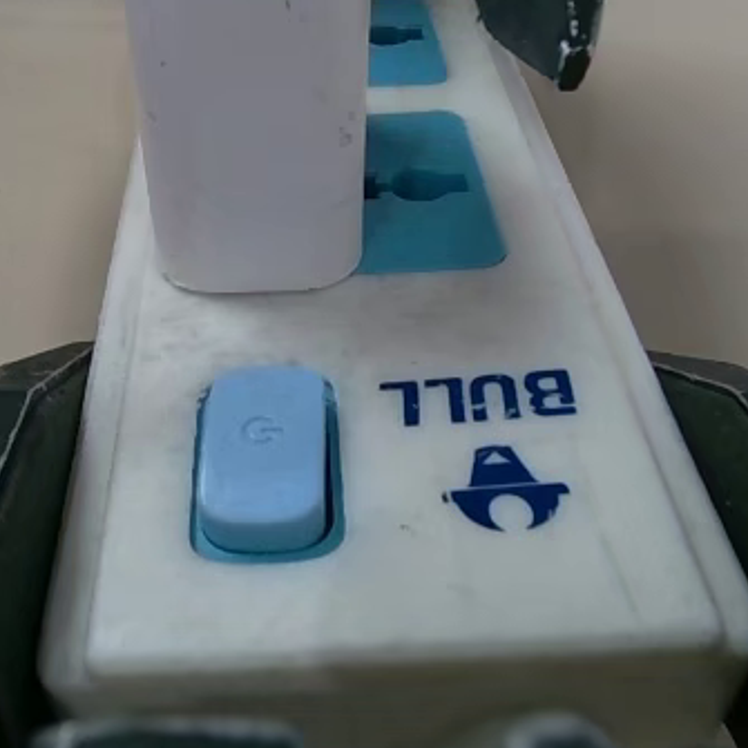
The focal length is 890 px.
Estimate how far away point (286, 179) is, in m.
0.083
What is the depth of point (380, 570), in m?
0.069
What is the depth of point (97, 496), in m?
0.074
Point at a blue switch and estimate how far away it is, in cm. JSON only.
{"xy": [262, 485], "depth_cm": 7.0}
